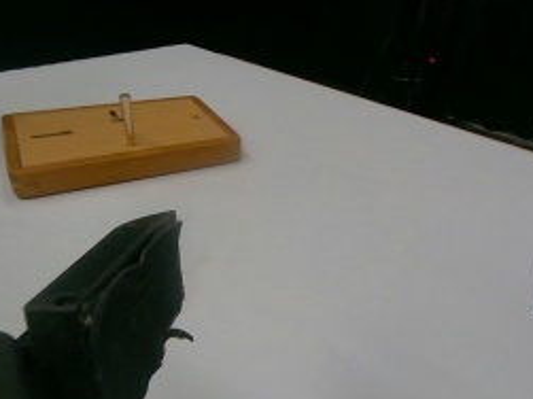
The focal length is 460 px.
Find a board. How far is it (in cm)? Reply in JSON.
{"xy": [119, 143], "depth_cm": 36.0}
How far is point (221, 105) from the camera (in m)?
0.517
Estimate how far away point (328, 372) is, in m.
0.219
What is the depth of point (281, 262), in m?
0.287
